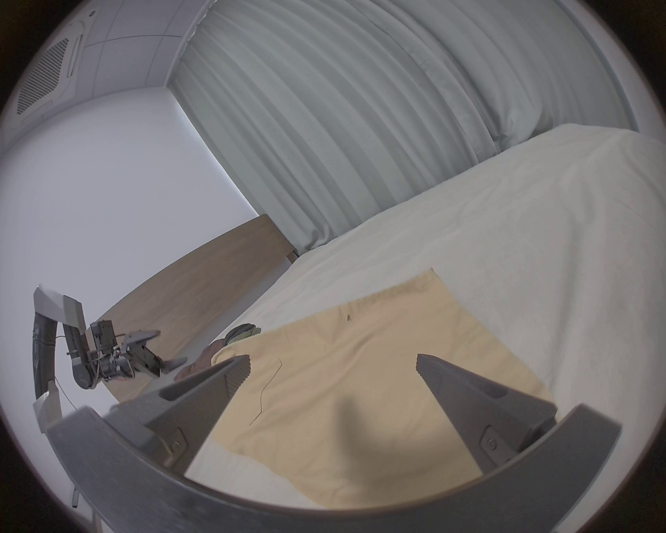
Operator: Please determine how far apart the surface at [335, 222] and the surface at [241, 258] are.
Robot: 687 mm
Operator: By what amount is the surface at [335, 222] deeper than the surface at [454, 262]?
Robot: 978 mm
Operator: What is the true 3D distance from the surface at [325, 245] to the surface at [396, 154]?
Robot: 697 mm
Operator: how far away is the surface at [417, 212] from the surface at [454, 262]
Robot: 409 mm
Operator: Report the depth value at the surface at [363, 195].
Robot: 1050 mm
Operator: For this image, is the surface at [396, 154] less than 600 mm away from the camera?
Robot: Nope
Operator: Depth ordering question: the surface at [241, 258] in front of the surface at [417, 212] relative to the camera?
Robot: Nope
